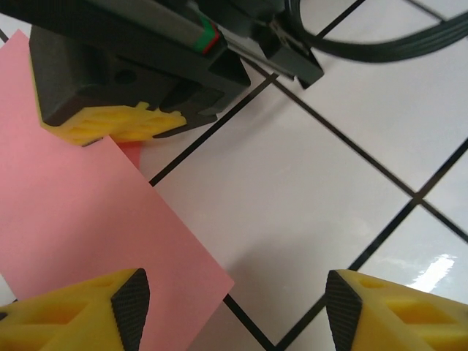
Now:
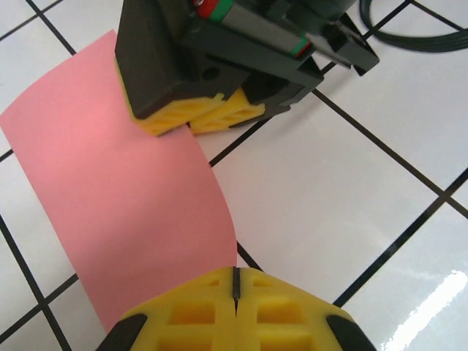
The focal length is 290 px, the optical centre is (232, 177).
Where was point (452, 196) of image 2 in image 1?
[424, 198]
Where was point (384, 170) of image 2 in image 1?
[353, 172]
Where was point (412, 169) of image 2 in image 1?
[383, 169]
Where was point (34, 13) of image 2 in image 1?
out of view
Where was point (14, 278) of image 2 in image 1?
out of view
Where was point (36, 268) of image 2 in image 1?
out of view
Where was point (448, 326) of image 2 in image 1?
hidden
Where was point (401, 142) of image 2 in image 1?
[372, 140]
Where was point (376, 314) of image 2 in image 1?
hidden
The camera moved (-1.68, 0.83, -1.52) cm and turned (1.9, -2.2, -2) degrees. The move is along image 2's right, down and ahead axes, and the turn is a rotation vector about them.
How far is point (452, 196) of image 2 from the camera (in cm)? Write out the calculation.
Same point in image 1: (424, 198)
Lens distortion: small
With the camera's turn undone = (424, 198) rotated by (-1.9, 2.2, 2) degrees = (440, 215)
Parallax in y = 215 − 196 = 19 px
Pixels from centre = 215 − 177 = 38 px
Depth = (focal length × move down − pixels from centre × move ahead) / parallax = (290 × 0.83 − 38 × (-1.52)) / 19 = (240.7 − (-57.76)) / 19 = 298.46 / 19 = 15.7 cm
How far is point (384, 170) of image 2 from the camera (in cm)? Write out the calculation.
Same point in image 1: (353, 172)
Lens distortion: small
With the camera's turn undone = (353, 172) rotated by (-1.9, 2.2, 2) degrees = (366, 186)
Parallax in x = 366 − 384 = -18 px
Pixels from centre = 366 − 232 = 134 px
Depth = (focal length × move right − pixels from centre × move ahead) / parallax = (290 × (-1.68) − 134 × (-1.52)) / (-18) = (-487.2 − (-203.68)) / (-18) = -283.52 / (-18) = 15.8 cm
